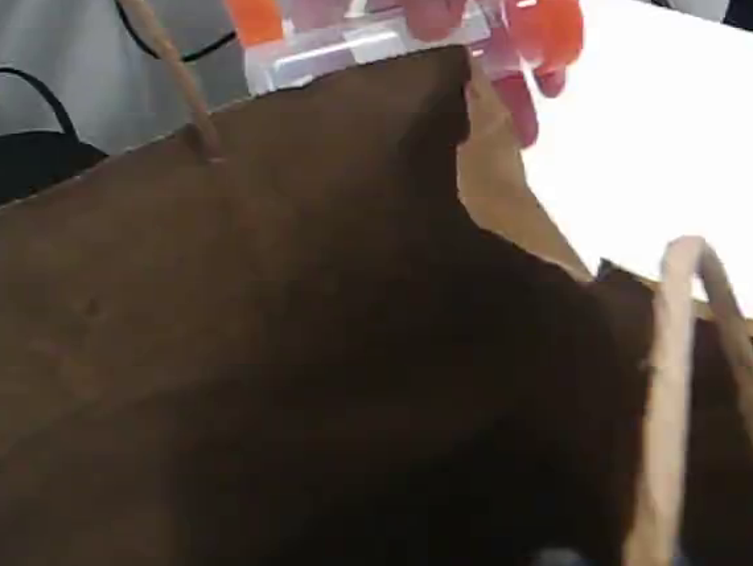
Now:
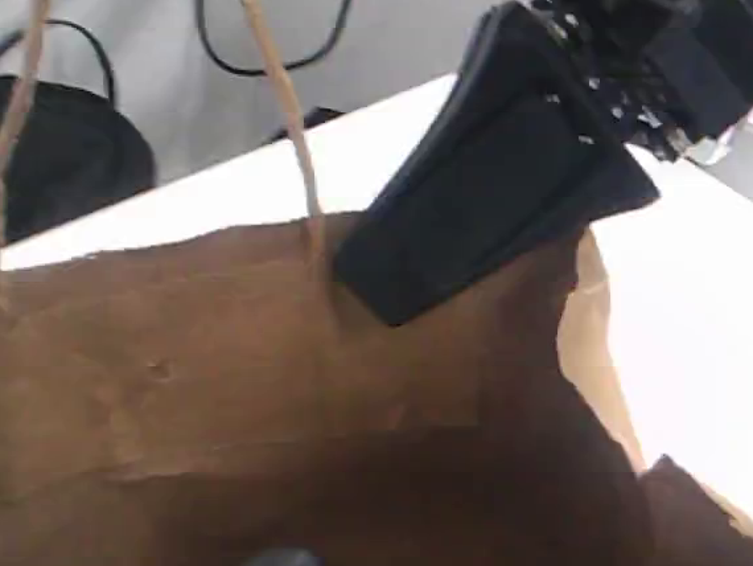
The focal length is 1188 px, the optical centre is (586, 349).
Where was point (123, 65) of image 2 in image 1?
[66, 91]
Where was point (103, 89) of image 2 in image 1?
[58, 125]
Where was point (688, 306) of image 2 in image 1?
[707, 158]
